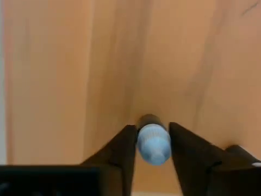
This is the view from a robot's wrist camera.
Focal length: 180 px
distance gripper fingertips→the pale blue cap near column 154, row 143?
about 2.4 centimetres
